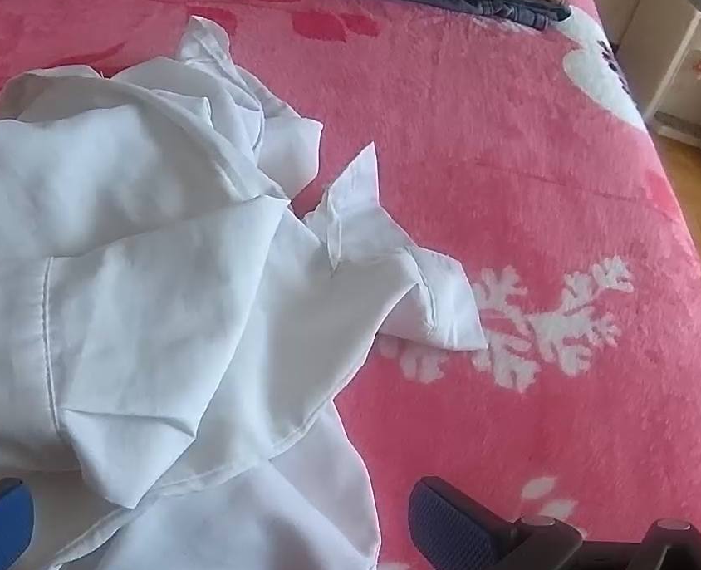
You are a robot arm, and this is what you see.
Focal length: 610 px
Point (x=66, y=232) sits twenty-four centimetres from the camera.
The camera's distance to point (x=85, y=494) comes out to nineteen centimetres.
Point (x=307, y=300) is at a depth of twenty-six centimetres.
Relative to the camera, point (x=200, y=56) sits at a depth of thirty-five centimetres.
Measured point to point, point (x=66, y=232) and point (x=200, y=56) are seventeen centimetres apart.
